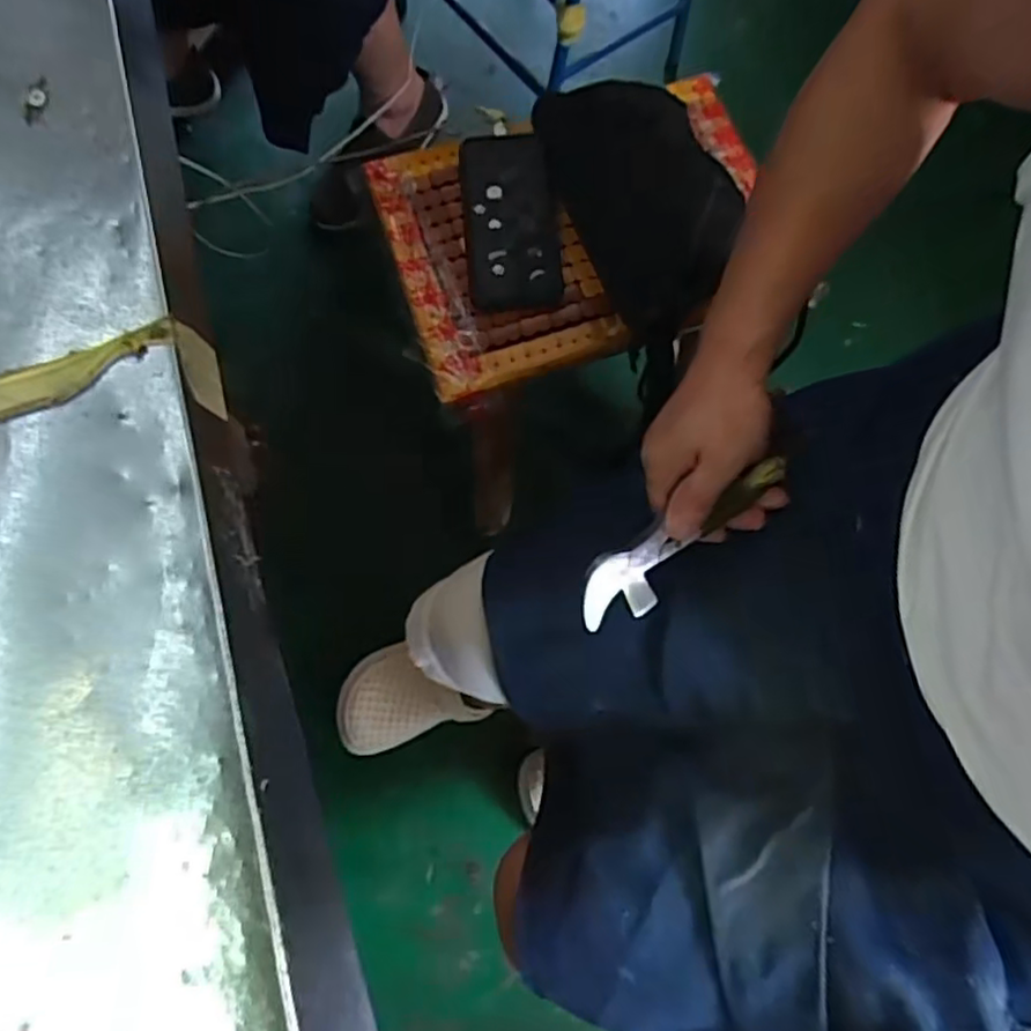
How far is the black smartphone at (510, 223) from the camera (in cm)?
66.5
